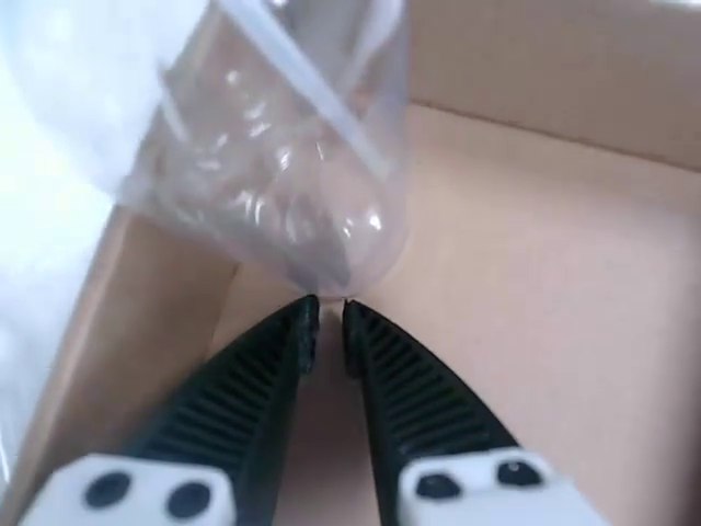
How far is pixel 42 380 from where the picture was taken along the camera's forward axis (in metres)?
0.141

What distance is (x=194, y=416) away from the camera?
0.290 feet

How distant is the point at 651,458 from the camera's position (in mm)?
124

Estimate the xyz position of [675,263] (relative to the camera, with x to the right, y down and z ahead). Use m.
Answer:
(0.085, 0.000, 0.134)

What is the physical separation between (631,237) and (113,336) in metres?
0.130

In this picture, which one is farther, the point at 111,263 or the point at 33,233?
the point at 33,233

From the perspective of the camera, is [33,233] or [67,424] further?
[33,233]

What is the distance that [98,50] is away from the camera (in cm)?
15.9

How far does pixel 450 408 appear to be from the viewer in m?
0.093

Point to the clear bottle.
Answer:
(283, 164)

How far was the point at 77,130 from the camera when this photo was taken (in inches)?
6.11

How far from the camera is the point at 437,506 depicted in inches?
2.75

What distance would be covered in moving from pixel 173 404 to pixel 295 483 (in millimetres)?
55

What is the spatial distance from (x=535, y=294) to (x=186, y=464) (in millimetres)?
97

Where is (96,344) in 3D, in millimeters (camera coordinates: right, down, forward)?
(-47, 15, 89)

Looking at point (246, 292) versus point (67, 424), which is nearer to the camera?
point (67, 424)

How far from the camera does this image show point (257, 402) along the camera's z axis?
0.094 metres

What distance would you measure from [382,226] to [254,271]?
4.0 centimetres
